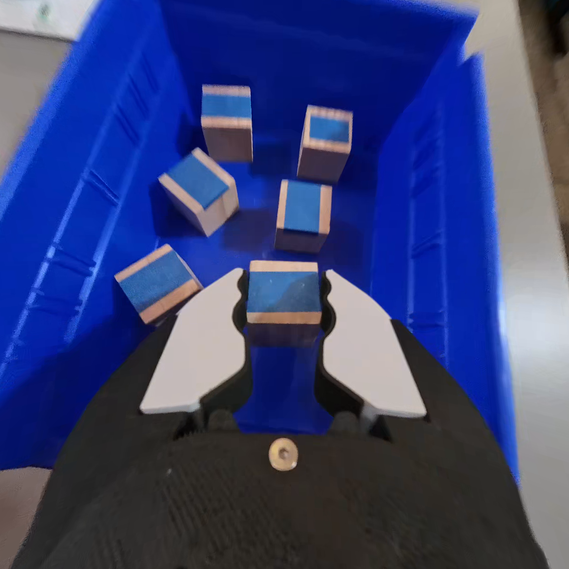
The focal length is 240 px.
Estimate how far from the lens the blue bin at pixel (89,153) is. Tell me briefly.
Answer:
The camera sees the blue bin at pixel (89,153) at a depth of 5.2 in.
As seen in the photo, which lies farther from the camera: pixel (557,230) or pixel (119,18)? Tell me briefly.
Answer:
Between pixel (119,18) and pixel (557,230), the one that lies farther from the camera is pixel (557,230).
What's the camera depth reading for the wooden cube at pixel (283,292)? Tell me briefly.
Answer:
The distance between the lens and the wooden cube at pixel (283,292) is 5.0 in.
Tell me which of pixel (565,176) and pixel (430,231) is more distant from the lens. Tell me briefly.
Answer:
Depth comparison of pixel (565,176) and pixel (430,231): the farther is pixel (565,176).
Compute the depth of pixel (504,337) in camera coordinates. Tell me briefly.
Answer:
Along the camera's viewing axis, pixel (504,337) is 4.0 in out.
